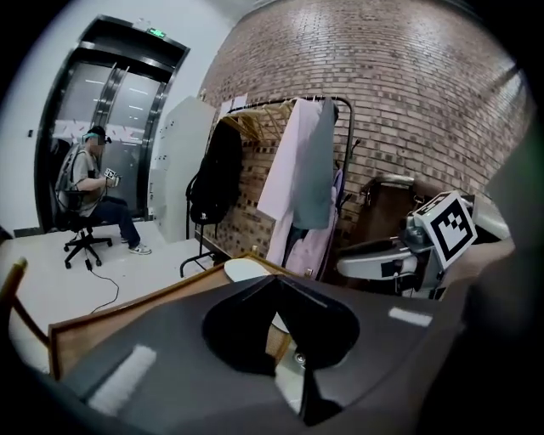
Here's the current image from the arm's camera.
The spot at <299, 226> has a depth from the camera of 0.414 meters.
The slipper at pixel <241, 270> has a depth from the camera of 0.370 meters.
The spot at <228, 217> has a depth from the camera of 1.319 meters.
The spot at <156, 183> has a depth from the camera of 1.137 meters.
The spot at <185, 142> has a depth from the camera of 1.201 meters.
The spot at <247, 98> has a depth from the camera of 1.075 meters.
